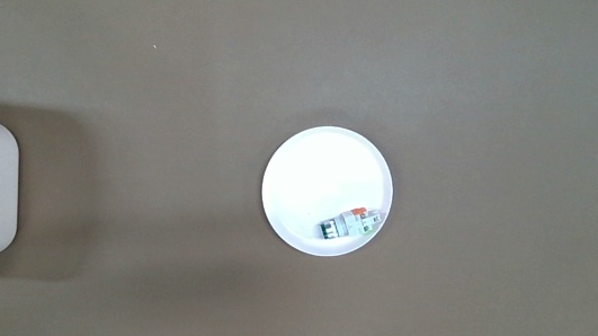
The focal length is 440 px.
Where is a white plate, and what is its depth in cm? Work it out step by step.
Pixel: (326, 171)
Opposite edges: (262, 191), (392, 191)
Size in pixels = 392 - 262 = 130 px
Physical size ~ 18.5 cm
Depth = focal length * physical size / size in pixels = 440 * 18.5 / 130 = 62.6 cm
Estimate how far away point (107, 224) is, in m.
0.65
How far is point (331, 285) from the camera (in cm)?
64.9
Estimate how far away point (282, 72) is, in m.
0.62
